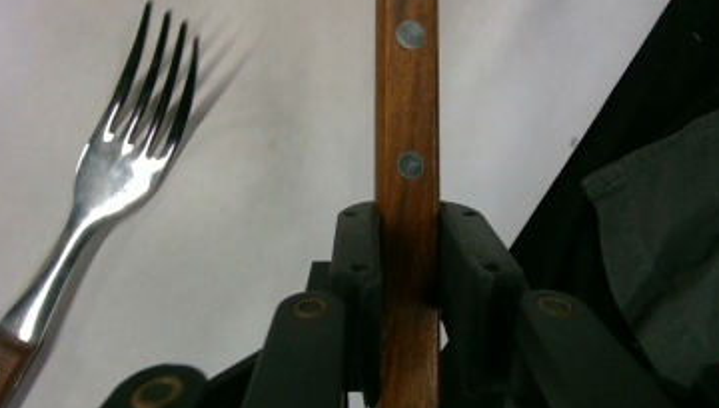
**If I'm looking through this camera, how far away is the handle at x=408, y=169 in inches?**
3.3

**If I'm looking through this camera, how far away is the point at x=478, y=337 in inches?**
2.8

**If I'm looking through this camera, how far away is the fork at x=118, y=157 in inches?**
5.4

